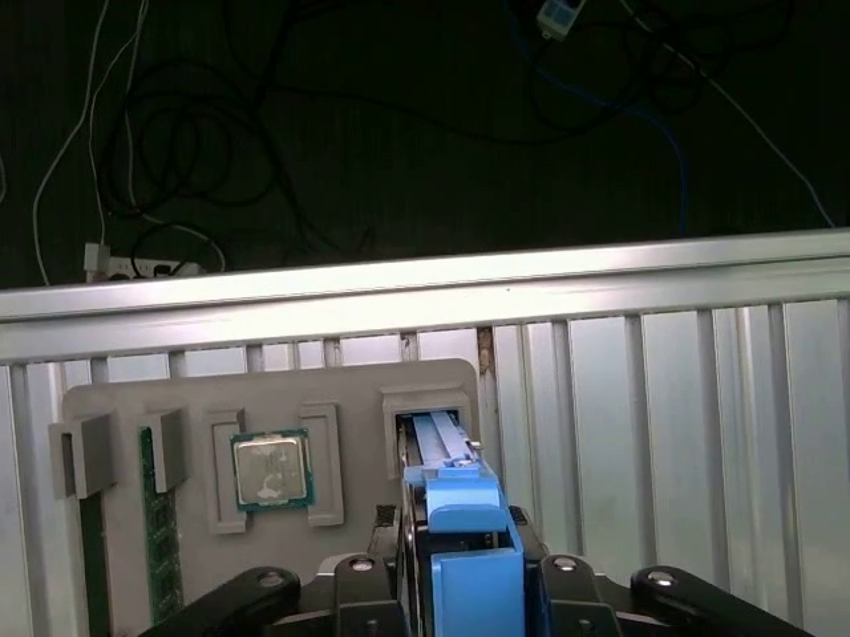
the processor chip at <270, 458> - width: 3.5 centimetres
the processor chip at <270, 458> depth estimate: 25.1 centimetres
